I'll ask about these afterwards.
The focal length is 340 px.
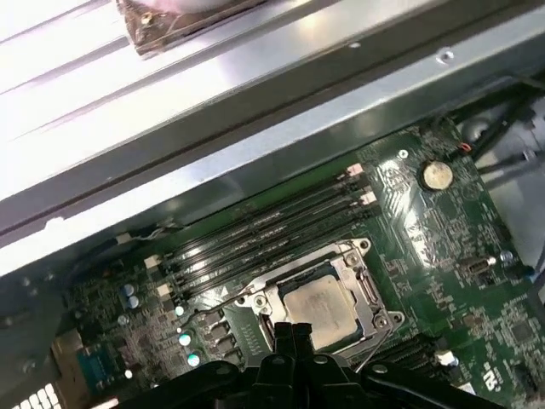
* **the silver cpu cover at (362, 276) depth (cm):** 23
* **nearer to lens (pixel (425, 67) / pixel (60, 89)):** pixel (425, 67)
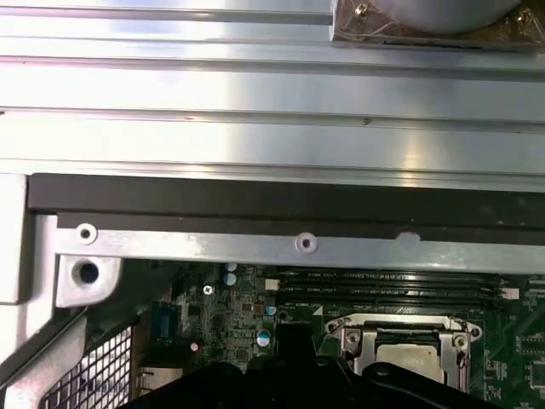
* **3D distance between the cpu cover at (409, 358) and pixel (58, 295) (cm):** 20
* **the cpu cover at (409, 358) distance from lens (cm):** 21
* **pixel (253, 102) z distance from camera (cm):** 26
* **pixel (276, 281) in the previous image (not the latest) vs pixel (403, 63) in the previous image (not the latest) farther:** pixel (276, 281) in the previous image (not the latest)
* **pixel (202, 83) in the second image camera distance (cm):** 26
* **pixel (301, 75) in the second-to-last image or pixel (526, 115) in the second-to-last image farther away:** pixel (526, 115) in the second-to-last image
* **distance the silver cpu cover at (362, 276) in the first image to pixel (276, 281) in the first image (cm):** 6
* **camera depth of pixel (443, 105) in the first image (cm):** 23
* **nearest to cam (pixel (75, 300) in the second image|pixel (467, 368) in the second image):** pixel (75, 300) in the second image
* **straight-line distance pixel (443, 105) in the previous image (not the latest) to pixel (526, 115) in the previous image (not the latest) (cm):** 8
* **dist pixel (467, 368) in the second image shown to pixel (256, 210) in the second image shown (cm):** 21
